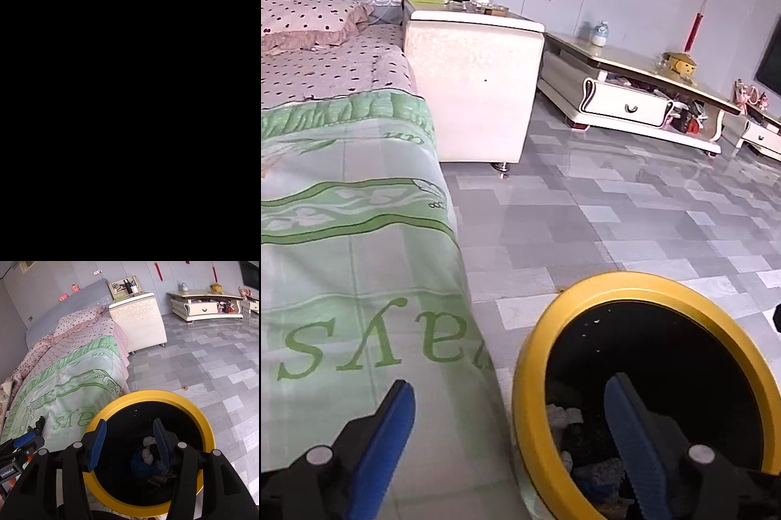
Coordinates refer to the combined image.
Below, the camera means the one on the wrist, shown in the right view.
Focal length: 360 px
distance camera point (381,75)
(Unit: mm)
Close to 734 mm.
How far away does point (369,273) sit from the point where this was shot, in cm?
It's roughly 29.8 cm from the lens.
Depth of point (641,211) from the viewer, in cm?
143.4 cm or so.
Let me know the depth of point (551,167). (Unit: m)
Point (551,167) sits about 1.520 m away.
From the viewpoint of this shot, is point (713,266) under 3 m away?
Yep.
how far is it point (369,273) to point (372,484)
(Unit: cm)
Looks like 25.4 cm.
